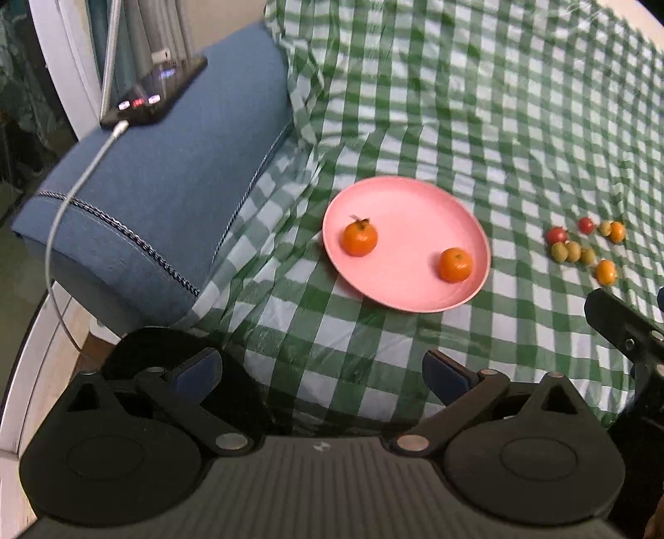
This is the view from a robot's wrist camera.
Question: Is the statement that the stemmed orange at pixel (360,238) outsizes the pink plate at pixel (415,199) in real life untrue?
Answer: yes

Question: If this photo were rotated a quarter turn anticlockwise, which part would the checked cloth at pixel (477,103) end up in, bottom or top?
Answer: top

